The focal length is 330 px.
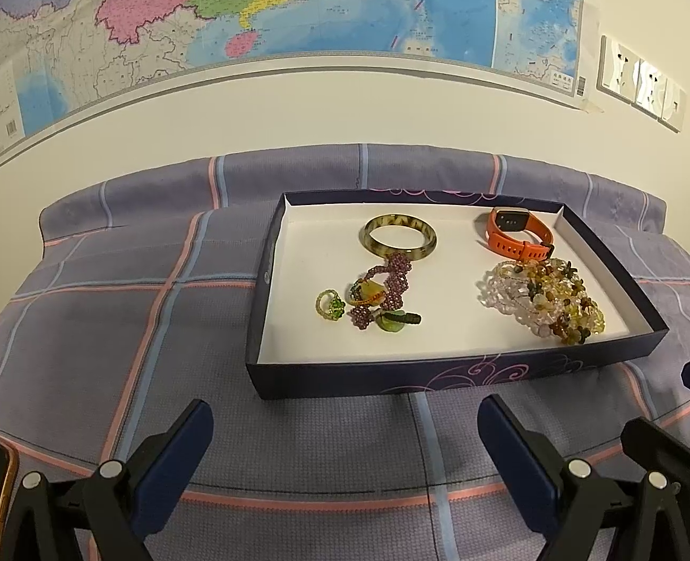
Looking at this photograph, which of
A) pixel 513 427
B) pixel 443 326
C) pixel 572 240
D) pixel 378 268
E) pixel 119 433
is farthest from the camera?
pixel 572 240

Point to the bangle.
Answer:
(399, 237)

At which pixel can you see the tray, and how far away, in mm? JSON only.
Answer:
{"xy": [448, 376], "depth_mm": 156}

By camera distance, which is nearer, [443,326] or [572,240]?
[443,326]

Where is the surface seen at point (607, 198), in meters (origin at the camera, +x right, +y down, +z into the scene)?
(0.410, -0.140, 0.375)

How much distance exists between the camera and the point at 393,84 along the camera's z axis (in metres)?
0.317

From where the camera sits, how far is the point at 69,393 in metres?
0.150

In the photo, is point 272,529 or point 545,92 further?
point 545,92

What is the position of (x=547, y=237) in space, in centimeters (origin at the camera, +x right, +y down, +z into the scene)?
(19.6, -4.6, 27.1)

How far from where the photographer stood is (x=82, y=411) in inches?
5.57

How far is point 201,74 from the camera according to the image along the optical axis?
288 mm

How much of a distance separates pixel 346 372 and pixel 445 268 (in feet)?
0.449

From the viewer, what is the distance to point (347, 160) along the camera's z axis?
35.1 centimetres

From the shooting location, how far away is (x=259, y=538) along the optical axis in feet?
0.343

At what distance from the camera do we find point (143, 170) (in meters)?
0.348

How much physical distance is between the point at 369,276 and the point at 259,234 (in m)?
0.116

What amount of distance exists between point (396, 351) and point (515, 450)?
0.113 meters

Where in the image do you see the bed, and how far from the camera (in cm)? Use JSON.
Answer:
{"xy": [103, 315], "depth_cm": 20.4}

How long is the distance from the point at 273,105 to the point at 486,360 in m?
0.332

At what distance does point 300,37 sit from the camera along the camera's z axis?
0.275m
